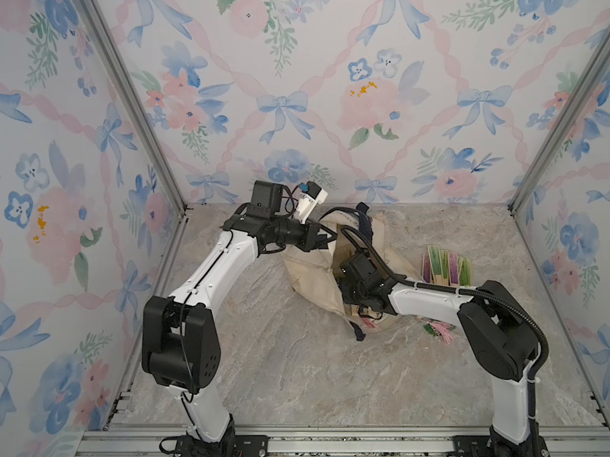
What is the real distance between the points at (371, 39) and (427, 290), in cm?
63.5
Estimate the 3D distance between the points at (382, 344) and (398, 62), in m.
0.738
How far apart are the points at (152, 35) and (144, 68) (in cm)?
9.6
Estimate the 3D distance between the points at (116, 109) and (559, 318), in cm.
135.8
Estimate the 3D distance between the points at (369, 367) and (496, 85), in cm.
82.1
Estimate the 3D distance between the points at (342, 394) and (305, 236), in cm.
39.8
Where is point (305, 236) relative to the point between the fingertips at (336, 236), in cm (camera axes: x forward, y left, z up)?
-8.3, 6.7, -0.2
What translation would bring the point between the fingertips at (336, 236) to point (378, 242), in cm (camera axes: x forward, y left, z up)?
7.5, -11.2, -1.4
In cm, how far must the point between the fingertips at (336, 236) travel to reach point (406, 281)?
21.4
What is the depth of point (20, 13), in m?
0.620
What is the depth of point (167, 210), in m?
1.199
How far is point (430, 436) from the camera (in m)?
0.796
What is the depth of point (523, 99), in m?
0.970
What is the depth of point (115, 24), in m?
0.818
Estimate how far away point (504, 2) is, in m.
0.800
